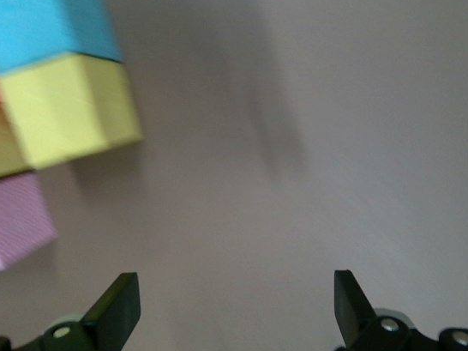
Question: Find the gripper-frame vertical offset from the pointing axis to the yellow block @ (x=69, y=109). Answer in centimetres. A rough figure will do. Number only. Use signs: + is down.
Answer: -8

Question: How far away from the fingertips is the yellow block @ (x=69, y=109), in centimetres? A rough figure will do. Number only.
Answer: 15

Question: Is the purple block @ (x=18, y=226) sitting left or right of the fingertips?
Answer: left

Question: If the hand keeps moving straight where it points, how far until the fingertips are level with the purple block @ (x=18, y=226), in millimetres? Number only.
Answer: 102

